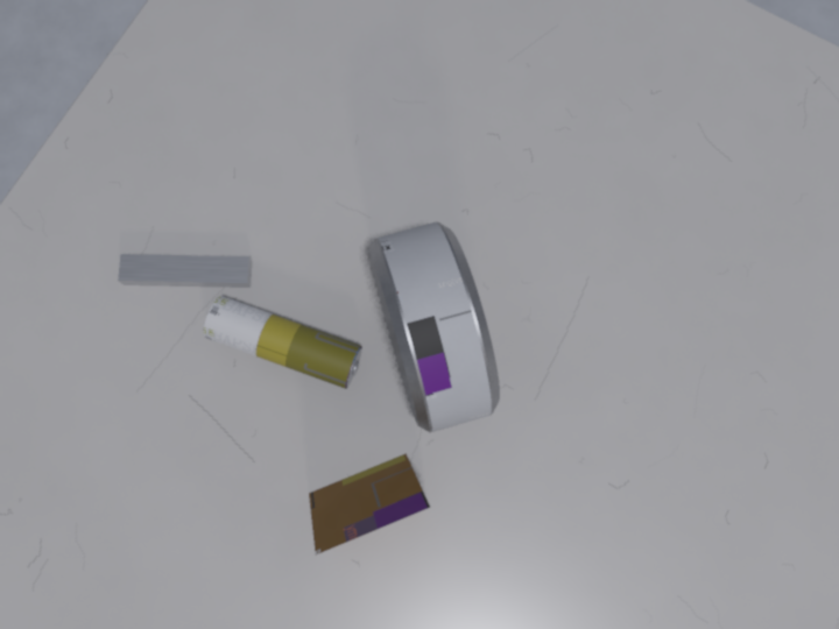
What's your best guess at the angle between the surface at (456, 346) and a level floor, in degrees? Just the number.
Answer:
23
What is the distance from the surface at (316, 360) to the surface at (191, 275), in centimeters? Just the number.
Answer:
8
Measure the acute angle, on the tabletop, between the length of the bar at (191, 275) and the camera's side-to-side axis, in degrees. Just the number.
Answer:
1
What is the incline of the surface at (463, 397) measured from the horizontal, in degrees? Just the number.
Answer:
56
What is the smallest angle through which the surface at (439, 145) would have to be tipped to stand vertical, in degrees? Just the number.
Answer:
90
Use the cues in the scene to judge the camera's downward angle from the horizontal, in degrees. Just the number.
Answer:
77
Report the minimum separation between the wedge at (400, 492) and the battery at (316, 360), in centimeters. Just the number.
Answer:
4
